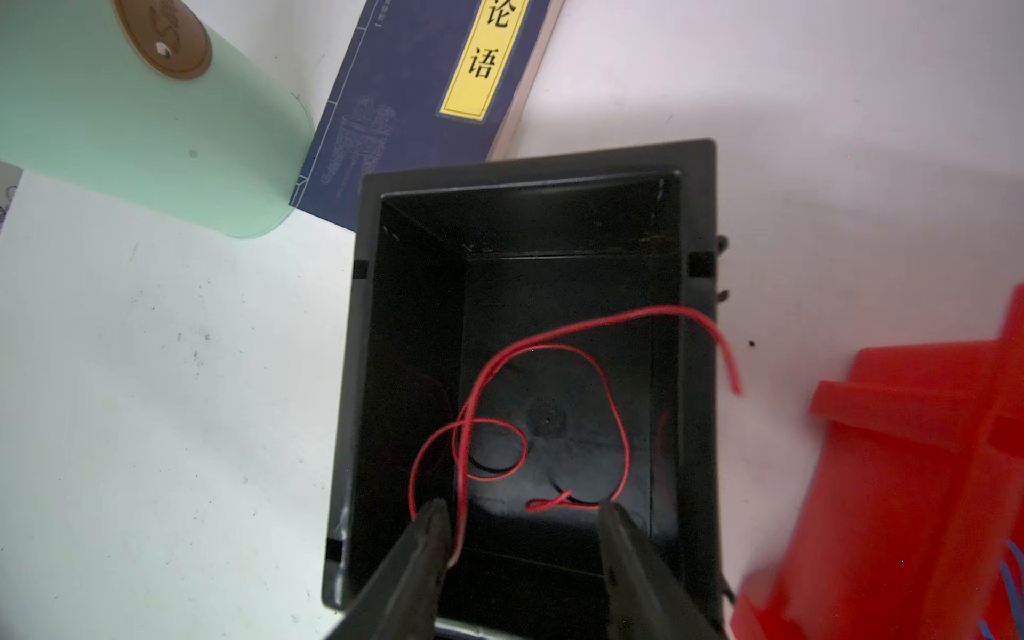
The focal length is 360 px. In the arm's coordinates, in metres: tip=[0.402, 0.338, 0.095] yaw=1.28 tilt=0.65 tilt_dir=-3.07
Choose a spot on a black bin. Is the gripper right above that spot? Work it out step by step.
Black bin: at (365, 388)
Where the gripper would land: (562, 452)
Offset right in the image ≈ -0.057 m
Offset up in the image ≈ 0.031 m
Image right, in the arm's axes = (cos(yaw), sin(yaw)) = (cos(1.28), sin(1.28)) = (0.287, 0.958)
Image up, in the arm's axes = (-sin(yaw), cos(yaw)) = (-0.958, 0.287)
Move = offset right × image right + offset up × image up = -0.057 × (0.287, 0.958) + 0.031 × (-0.958, 0.287) = (-0.046, -0.046) m
New position = tip + move = (0.402, 0.338) + (-0.046, -0.046) = (0.356, 0.292) m
Distance to move = √((-0.046)² + (-0.046)²) = 0.065 m
Lined up (within 0.02 m)? 0.065 ≥ 0.02, so no
